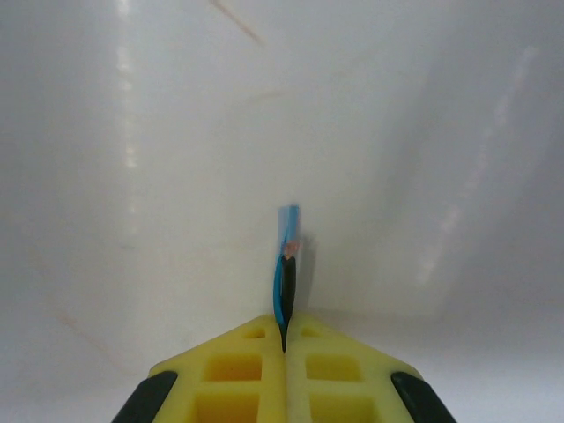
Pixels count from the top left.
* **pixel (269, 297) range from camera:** 9.3 centimetres
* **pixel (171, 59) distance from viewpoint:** 6.6 centimetres
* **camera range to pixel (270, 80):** 6.5 centimetres
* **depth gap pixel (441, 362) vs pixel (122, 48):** 3.2 centimetres
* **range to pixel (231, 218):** 8.2 centimetres
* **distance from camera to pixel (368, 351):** 7.2 centimetres
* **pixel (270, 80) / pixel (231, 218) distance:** 3.3 centimetres
